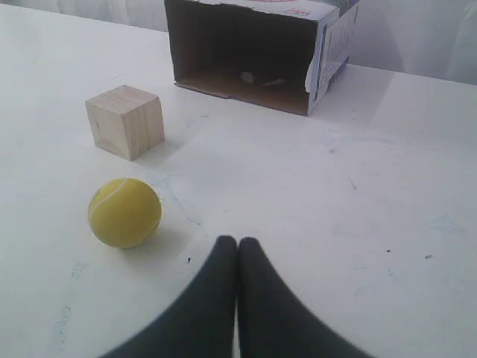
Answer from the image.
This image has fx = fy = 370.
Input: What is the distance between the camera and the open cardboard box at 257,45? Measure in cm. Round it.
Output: 72 cm
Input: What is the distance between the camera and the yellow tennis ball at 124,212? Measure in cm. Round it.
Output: 30 cm
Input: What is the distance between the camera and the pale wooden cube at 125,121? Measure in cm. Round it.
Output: 42 cm
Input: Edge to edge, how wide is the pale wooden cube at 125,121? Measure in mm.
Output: 87 mm
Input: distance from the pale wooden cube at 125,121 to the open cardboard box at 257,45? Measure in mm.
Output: 396 mm
